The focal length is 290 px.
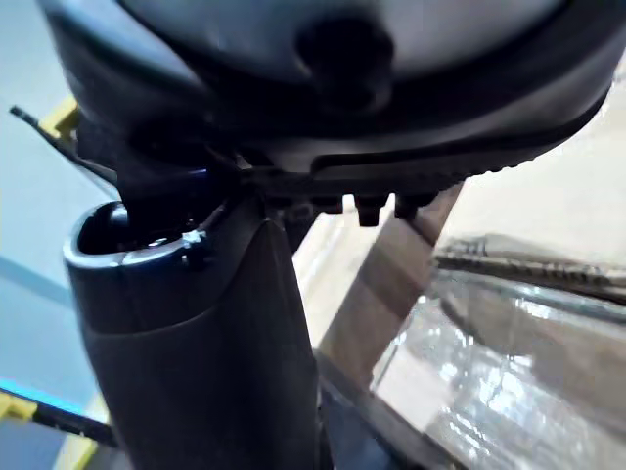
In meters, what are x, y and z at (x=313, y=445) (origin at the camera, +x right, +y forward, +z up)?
(-0.001, 0.079, -0.055)

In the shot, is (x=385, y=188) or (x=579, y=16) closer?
(x=579, y=16)

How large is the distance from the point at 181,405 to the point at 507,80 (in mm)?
79

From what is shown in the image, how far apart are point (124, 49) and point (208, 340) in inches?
1.93

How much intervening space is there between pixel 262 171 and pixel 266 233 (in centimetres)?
1.3

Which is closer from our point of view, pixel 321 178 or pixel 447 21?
pixel 447 21

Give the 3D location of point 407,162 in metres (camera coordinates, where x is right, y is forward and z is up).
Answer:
(0.019, 0.064, 0.017)

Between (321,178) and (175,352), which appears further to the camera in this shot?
(321,178)

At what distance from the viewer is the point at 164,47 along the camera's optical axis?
4.7 cm

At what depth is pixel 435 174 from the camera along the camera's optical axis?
6.7 centimetres

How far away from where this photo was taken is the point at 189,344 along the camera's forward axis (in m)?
0.048

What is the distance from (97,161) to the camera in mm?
61

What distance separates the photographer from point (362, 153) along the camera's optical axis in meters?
0.062

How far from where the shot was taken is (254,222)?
6.2 centimetres

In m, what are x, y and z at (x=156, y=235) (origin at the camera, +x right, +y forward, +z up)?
(-0.035, 0.063, 0.001)

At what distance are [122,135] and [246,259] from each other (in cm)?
3.3

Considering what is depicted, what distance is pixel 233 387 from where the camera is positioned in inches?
2.15

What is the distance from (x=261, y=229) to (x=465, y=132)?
4.5 centimetres

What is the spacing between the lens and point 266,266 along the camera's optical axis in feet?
0.209

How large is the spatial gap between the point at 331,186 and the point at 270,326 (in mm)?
35

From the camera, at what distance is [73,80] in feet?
0.164
